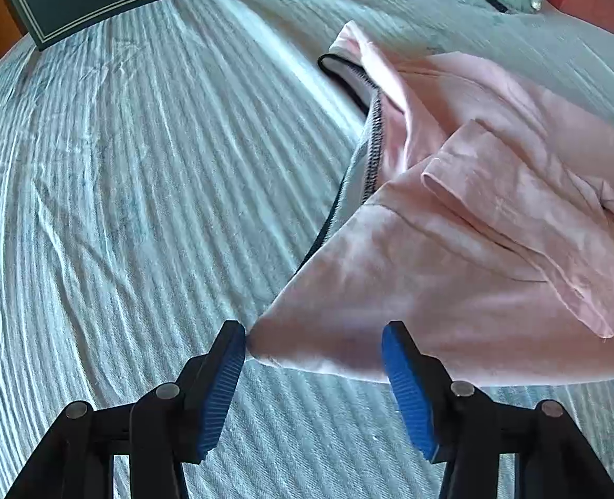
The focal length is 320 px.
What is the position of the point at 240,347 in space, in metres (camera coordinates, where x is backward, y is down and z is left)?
(-0.112, 0.035, 0.024)

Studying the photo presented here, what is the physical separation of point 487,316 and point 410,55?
7.81 inches

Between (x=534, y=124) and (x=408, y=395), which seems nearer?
(x=408, y=395)

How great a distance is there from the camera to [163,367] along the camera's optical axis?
129mm

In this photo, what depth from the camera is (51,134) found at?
0.607ft

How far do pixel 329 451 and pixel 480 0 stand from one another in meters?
0.473

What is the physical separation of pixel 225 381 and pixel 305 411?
50 mm

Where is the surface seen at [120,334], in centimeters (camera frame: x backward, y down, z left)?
(-13.4, 4.1, 9.1)

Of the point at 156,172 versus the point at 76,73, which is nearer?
the point at 156,172

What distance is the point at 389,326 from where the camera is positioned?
109 millimetres

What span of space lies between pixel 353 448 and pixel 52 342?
0.162 m

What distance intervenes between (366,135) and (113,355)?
17.2cm

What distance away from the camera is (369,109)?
16.6 cm

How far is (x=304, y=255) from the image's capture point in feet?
0.490

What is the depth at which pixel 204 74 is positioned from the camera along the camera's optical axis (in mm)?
199

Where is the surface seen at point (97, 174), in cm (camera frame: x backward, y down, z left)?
(-16.7, -4.6, 13.1)

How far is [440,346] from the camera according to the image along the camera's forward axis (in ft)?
0.407

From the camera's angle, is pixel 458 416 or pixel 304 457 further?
pixel 304 457

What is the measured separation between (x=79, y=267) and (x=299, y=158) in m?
0.137

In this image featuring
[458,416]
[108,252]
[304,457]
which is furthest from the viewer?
[108,252]

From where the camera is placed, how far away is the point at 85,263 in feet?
0.483

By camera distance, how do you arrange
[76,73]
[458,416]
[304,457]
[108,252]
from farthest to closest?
[76,73] > [108,252] > [304,457] > [458,416]

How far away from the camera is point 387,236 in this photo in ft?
0.426
